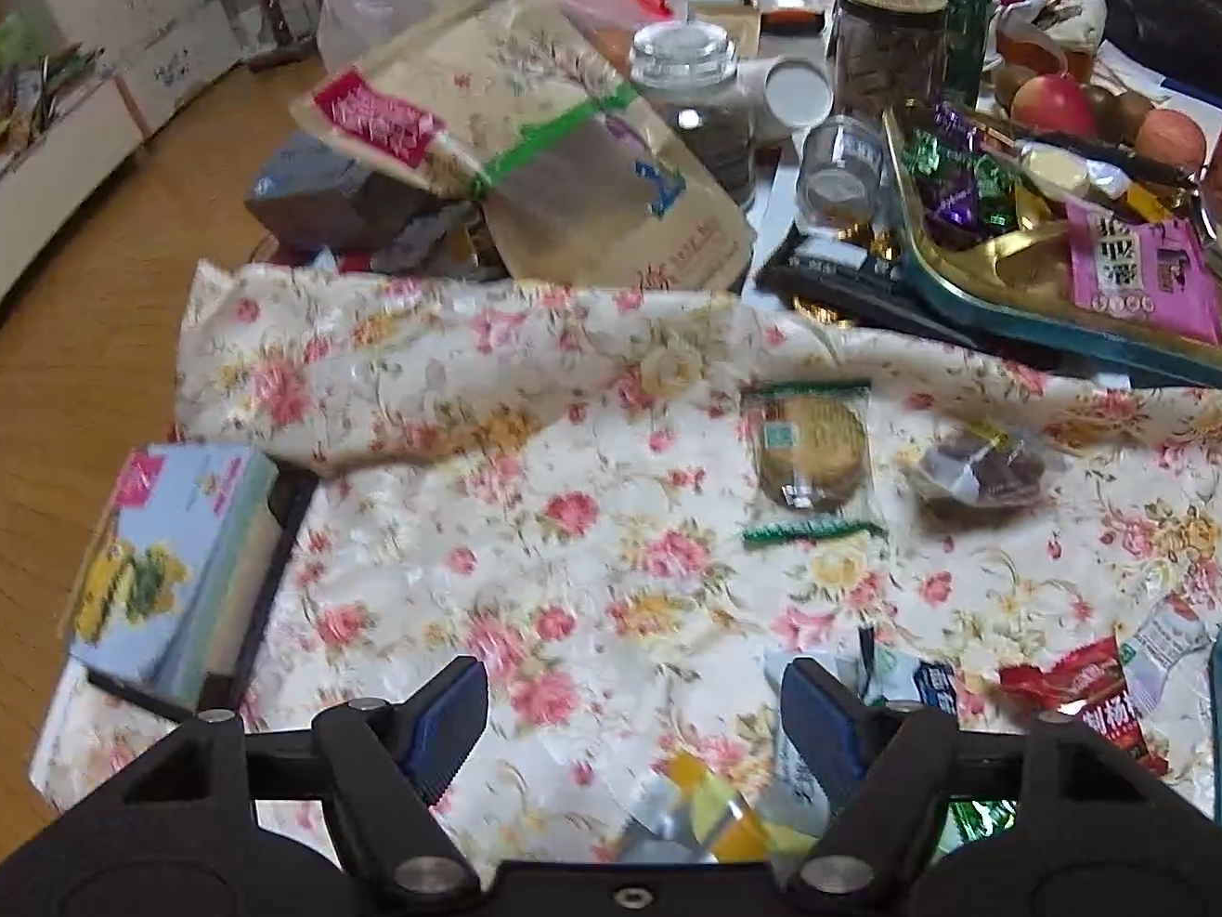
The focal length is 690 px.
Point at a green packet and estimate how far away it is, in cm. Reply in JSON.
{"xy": [807, 429], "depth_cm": 31.7}
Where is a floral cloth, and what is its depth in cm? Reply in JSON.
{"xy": [560, 517], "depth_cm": 33.4}
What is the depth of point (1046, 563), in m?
0.290
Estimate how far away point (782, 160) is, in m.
0.444
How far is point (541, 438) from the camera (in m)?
0.351
